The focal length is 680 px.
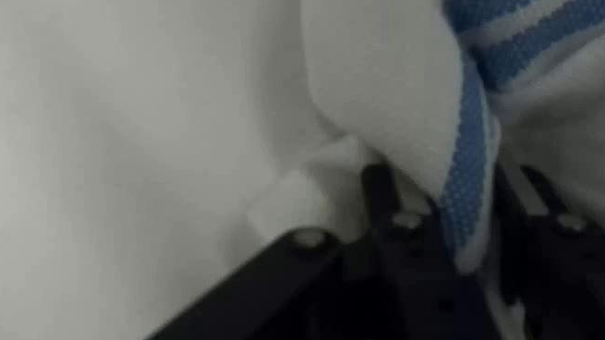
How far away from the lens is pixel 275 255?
0.384 ft

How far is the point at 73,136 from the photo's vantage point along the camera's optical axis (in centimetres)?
17.3

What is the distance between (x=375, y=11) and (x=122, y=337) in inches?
4.36

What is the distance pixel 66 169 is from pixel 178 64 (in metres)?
0.04

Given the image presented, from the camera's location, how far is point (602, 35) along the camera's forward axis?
14.8cm

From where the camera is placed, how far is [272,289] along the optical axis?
0.355ft

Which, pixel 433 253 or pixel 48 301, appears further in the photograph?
pixel 48 301

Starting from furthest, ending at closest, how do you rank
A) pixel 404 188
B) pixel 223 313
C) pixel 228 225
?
pixel 228 225 > pixel 404 188 > pixel 223 313

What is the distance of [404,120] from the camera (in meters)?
0.15

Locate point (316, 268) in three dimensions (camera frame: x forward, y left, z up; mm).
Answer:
(113, -2, -16)

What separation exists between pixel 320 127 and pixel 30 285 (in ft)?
0.29

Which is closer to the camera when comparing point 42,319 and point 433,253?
point 433,253

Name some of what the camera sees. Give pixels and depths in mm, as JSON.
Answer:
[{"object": "tea towel", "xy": [514, 6], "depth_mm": 149}]

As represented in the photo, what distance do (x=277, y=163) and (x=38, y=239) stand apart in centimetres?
6.6

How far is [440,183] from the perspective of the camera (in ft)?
0.47

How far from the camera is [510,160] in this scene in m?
0.16

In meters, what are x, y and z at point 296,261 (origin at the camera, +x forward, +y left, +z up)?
(0.115, 0.001, -0.015)

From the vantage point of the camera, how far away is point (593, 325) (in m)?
0.10
